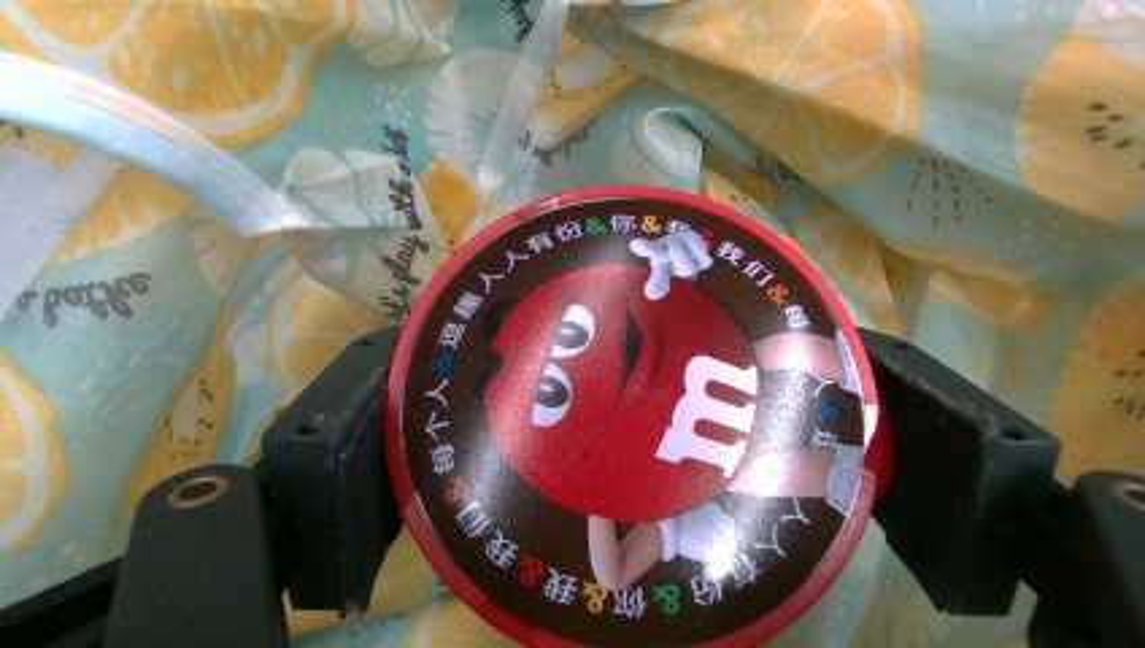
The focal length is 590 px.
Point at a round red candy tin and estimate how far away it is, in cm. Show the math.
Pixel: (633, 403)
Opposite edges: (387, 415), (876, 415)
Apparent size = 876 - 387 = 489 px
Physical size: about 6.0 cm
Depth = focal length * physical size / apparent size = 590 * 6.0 / 489 = 7.2 cm
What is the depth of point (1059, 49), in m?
0.089
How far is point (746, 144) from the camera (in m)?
0.130
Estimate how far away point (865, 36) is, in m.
0.101
